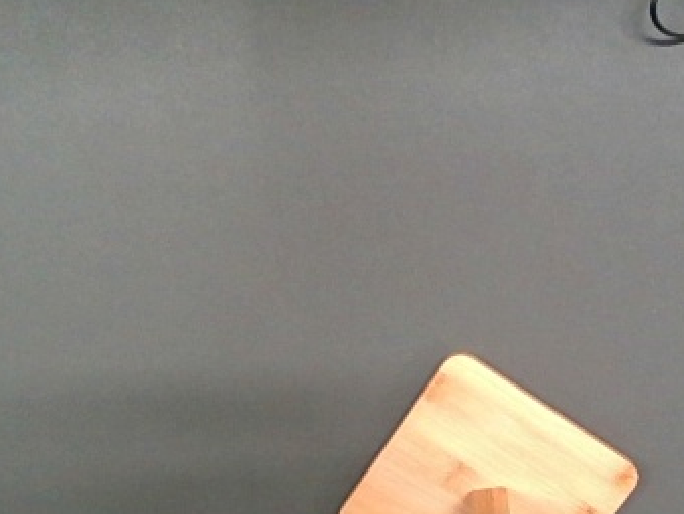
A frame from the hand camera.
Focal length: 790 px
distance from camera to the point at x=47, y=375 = 57.5 cm.
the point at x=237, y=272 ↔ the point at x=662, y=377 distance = 30.2 cm.
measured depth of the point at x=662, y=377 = 52.0 cm.
